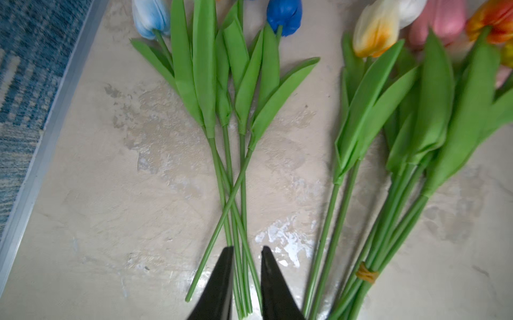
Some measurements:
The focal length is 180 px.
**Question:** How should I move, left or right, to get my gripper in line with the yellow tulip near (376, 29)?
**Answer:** right

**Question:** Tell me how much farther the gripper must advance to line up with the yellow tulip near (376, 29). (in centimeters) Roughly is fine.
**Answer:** about 11 centimeters

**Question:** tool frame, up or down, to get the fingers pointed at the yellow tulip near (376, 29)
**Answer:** up

